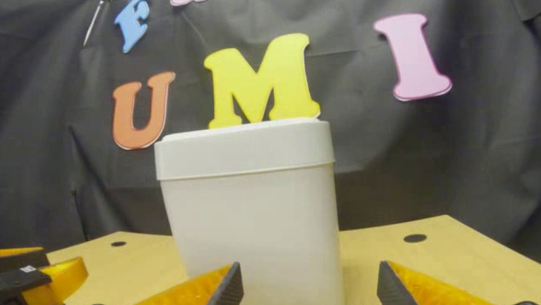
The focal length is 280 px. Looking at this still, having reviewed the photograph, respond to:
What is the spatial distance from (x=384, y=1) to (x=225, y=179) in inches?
31.25

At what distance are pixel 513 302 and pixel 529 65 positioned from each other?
0.752m

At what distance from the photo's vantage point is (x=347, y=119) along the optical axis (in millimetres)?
703

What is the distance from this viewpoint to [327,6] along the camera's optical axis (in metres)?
0.736

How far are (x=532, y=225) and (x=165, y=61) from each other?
4.558ft

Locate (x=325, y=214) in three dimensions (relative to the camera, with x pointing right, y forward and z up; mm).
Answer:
(52, 252, -68)

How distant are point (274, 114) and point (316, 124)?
0.527 meters

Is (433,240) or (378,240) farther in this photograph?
(378,240)

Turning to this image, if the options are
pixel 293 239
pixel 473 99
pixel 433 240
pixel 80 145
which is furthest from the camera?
pixel 80 145

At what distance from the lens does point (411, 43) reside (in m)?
0.628

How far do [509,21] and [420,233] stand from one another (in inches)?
30.88

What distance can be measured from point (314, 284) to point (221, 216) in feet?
0.415

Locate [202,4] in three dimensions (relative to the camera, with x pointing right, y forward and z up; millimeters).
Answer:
(-277, 867, 618)

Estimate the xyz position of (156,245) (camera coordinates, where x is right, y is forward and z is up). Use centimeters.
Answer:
(-36.3, 75.5, -32.3)

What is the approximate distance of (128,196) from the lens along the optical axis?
3.057 feet

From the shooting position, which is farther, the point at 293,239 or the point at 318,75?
the point at 318,75

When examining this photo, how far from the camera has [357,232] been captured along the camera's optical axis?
67.9cm

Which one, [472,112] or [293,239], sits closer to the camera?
[293,239]

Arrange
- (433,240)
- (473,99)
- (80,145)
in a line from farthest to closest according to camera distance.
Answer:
(80,145) > (473,99) > (433,240)

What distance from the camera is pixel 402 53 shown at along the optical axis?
2.098 ft

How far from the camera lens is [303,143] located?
0.803 feet

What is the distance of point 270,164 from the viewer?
24.9 centimetres

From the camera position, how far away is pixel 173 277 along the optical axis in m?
0.515
